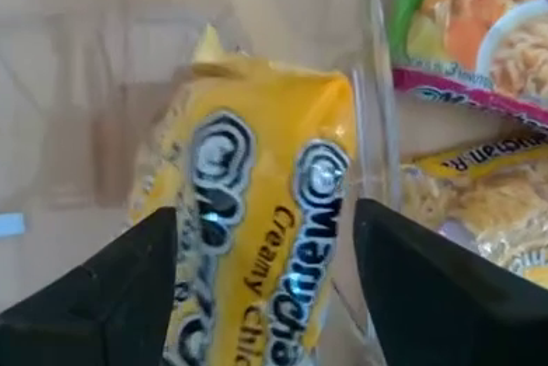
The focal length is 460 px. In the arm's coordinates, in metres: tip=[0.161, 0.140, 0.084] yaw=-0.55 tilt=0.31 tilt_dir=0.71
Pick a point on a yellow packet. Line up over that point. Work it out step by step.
Yellow packet: at (258, 220)
Going straight down, the gripper lands at: (267, 225)
Error right in the image ≈ -0.004 m
Error up in the image ≈ 0.005 m
Image right, in the arm's axes = (cos(yaw), sin(yaw)) = (cos(-0.55), sin(-0.55)) = (0.853, -0.523)
Image up, in the arm's axes = (-sin(yaw), cos(yaw)) = (0.523, 0.853)
Move = error right × image right + error up × image up = -0.004 × (0.853, -0.523) + 0.005 × (0.523, 0.853) = (-0.001, 0.006) m
Goal = tip + move = (0.161, 0.140) + (-0.001, 0.006) = (0.160, 0.146) m
Length of the move = √((-0.001)² + 0.006²) = 0.006 m
Already lined up (within 0.02 m)? 0.006 < 0.02, so yes
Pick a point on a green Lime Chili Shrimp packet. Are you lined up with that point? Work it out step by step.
Green Lime Chili Shrimp packet: at (538, 25)
Going straight down, the gripper lands at: (267, 225)
Error right in the image ≈ 0.107 m
Error up in the image ≈ 0.060 m
Image right, in the arm's axes = (cos(yaw), sin(yaw)) = (cos(-0.55), sin(-0.55)) = (0.853, -0.523)
Image up, in the arm's axes = (-sin(yaw), cos(yaw)) = (0.523, 0.853)
Move = error right × image right + error up × image up = 0.107 × (0.853, -0.523) + 0.060 × (0.523, 0.853) = (0.123, -0.005) m
Goal = tip + move = (0.161, 0.140) + (0.123, -0.005) = (0.284, 0.135) m
Length of the move = √(0.123² + (-0.005)²) = 0.123 m
Lined up (within 0.02 m)? 0.123 ≥ 0.02, so no
